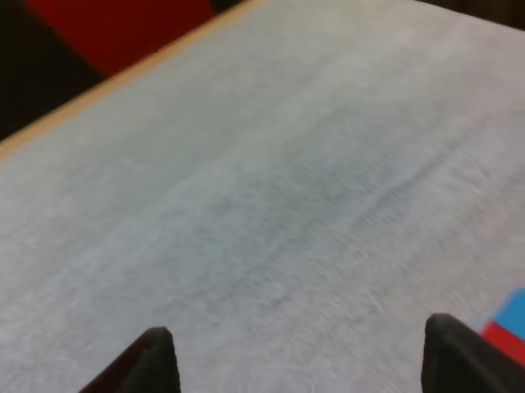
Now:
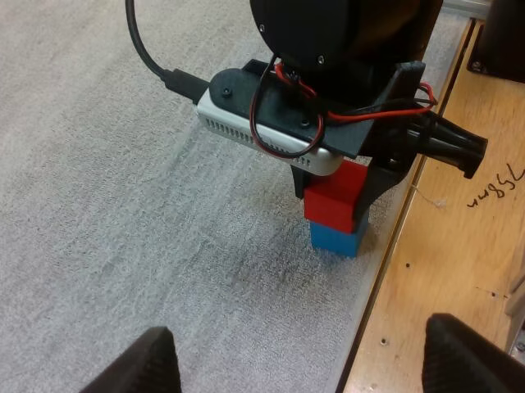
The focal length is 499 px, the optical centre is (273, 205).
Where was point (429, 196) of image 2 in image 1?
out of view
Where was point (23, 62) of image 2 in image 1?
[246, 101]
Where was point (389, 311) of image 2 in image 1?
out of view
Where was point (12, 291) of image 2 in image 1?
[192, 302]
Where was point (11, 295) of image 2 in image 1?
[191, 305]
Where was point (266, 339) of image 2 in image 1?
out of view
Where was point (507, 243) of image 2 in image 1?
out of view
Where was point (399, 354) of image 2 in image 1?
out of view
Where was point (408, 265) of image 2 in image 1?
out of view
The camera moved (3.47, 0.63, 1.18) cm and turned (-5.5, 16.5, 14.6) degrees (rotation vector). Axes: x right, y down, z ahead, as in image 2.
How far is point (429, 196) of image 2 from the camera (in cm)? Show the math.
Same point in image 1: out of view, so can't triangulate
Depth ≈ 43.3 cm
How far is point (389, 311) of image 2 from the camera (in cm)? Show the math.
Same point in image 1: out of view, so can't triangulate
Depth ≈ 37.8 cm
